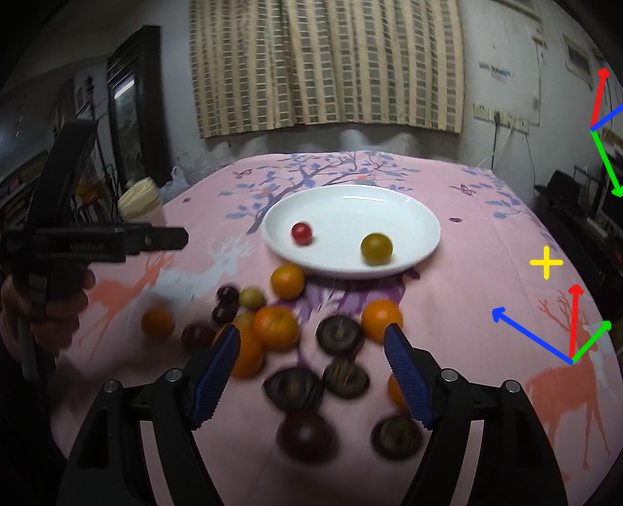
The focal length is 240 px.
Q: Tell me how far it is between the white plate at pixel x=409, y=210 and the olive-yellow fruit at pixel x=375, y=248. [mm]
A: ~151 mm
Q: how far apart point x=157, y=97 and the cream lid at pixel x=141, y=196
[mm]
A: ~1495 mm
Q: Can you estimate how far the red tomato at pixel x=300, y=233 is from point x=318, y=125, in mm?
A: ~1015 mm
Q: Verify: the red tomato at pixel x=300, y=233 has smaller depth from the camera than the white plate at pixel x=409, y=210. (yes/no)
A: yes
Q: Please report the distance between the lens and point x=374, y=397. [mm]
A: ~166 mm
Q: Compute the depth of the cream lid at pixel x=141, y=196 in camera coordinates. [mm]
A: ~319 mm
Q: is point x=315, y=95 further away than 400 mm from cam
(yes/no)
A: yes
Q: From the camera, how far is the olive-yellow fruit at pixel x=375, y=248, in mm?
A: ~272 mm
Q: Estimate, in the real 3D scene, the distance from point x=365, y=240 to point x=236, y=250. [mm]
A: ~193 mm
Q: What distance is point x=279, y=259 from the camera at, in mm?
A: ~318 mm
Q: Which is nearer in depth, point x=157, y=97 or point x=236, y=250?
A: point x=236, y=250
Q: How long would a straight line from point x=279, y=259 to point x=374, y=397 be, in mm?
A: ~211 mm
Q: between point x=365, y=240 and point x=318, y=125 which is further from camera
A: point x=318, y=125
